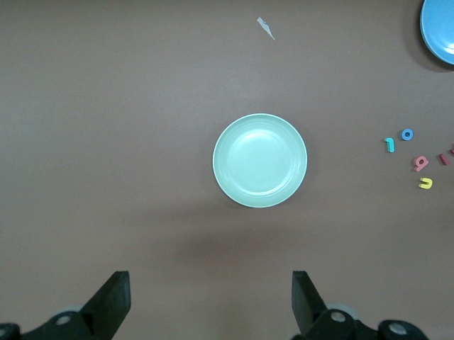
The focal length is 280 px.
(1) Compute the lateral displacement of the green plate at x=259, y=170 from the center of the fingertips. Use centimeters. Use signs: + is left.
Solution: -7.6
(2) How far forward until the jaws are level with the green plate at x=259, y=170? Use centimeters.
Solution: 43.5
